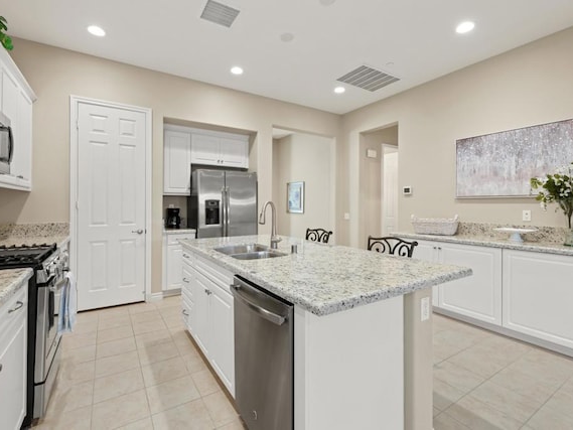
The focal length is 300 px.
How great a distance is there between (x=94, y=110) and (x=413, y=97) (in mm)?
4281

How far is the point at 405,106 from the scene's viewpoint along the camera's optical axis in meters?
4.52

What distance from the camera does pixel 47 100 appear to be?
10.7 ft

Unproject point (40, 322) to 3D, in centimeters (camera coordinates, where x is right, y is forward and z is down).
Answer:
(-138, 163, 60)

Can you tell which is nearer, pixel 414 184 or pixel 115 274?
pixel 115 274

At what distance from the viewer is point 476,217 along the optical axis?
3651 millimetres

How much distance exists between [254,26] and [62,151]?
254 centimetres

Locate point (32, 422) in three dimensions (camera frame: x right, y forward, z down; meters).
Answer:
(-1.46, 1.67, 1.19)

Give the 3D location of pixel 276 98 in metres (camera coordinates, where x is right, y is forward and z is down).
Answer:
(-0.17, 4.89, -1.93)

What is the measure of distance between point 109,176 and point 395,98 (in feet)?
13.9

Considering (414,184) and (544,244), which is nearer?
(544,244)

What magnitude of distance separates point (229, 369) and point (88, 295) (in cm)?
258

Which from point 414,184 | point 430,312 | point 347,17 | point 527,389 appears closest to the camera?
point 430,312

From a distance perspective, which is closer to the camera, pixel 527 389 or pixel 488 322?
pixel 527 389

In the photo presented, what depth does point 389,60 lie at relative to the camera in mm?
3665

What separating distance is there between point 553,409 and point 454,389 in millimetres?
536

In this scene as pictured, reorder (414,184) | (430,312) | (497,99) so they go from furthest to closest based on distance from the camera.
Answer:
(414,184), (497,99), (430,312)

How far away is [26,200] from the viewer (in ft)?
10.3

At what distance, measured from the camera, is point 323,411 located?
3.85ft

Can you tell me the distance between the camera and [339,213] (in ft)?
18.7

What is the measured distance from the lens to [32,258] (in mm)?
1737

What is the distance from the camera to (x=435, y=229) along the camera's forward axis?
3.71 meters

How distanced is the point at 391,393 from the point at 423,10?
3112 millimetres
